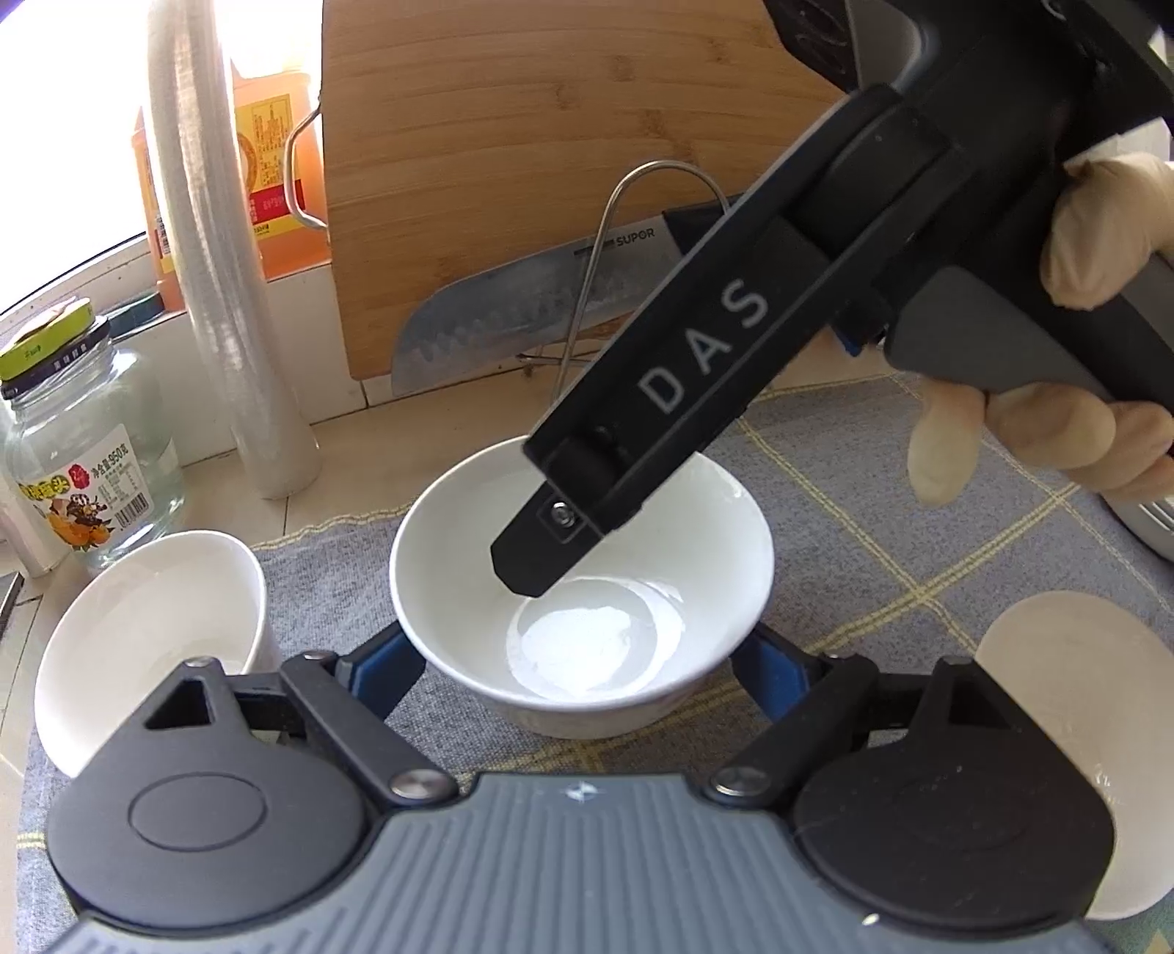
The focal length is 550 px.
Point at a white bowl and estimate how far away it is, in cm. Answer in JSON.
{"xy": [596, 657], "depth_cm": 16.9}
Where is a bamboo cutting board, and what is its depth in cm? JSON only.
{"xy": [483, 130], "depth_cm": 24.6}
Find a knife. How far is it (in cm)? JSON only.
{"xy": [491, 316], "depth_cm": 27.1}
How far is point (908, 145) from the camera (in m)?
0.050
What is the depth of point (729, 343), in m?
0.063
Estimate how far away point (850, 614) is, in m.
0.197
